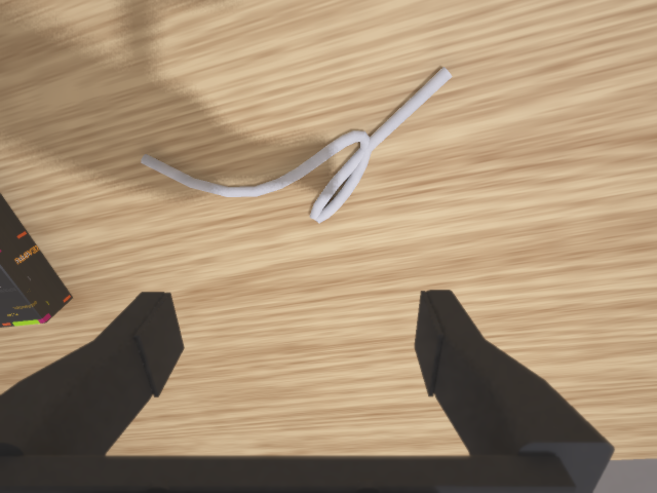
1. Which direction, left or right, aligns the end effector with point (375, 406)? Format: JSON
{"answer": "right"}
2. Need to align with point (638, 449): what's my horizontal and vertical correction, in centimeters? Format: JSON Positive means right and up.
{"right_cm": 28.8, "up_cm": -23.6}
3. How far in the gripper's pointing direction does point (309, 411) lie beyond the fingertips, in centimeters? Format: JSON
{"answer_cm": 14.3}
